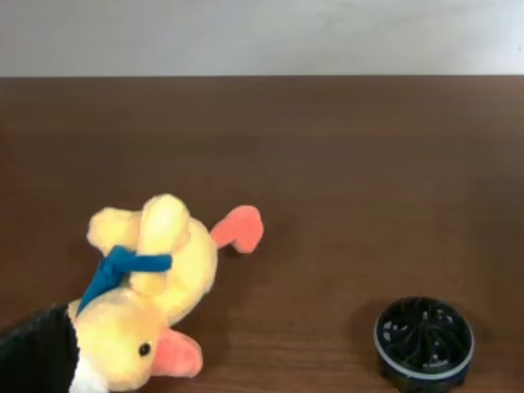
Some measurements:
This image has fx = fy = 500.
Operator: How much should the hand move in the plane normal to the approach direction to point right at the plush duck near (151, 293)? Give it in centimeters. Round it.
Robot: 9 cm left, 11 cm down
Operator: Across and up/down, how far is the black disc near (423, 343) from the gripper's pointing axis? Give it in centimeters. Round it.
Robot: 6 cm right, 13 cm down
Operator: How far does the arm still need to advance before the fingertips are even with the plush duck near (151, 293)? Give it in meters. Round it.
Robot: 0.14 m
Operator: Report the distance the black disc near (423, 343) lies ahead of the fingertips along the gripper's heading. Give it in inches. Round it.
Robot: 5 in
